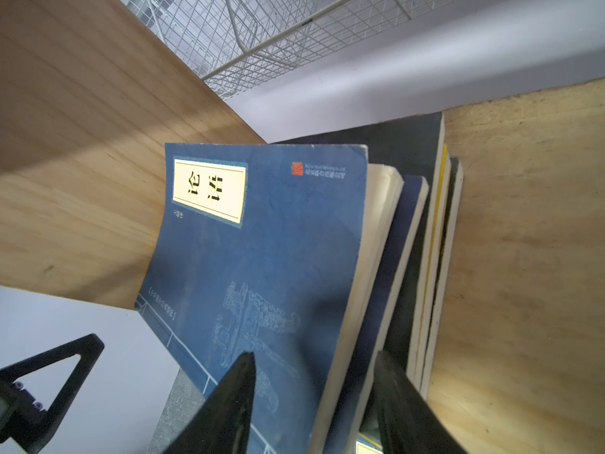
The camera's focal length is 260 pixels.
Operator: lateral offset of the book at (278, 216) from the gripper fingers?
Robot: 1.6 cm to the left
Operator: Gripper needs to face the yellow label at (210, 185). What's the shift across and up/down?
1) 6.7 cm to the right, 3.0 cm down
2) 6.7 cm to the left, 3.0 cm down
3) 6.7 cm to the left, 3.0 cm up
4) 6.7 cm to the right, 3.0 cm up
Robot: 3) 6.7 cm to the left, 3.0 cm up
Operator: What is the up/down distance the TCP must travel in the tool frame to align with the book at (278, 216)?
1) 3.3 cm down
2) 3.3 cm up
Robot: 2) 3.3 cm up
Operator: the depth at the yellow label at (210, 185)?
1) 33.8 cm
2) 17.0 cm
Robot: 2) 17.0 cm
Operator: Moving forward 7 cm along where it's aimed, does the hand stay short of the book at (278, 216)?
1) No
2) Yes
Robot: 1) No
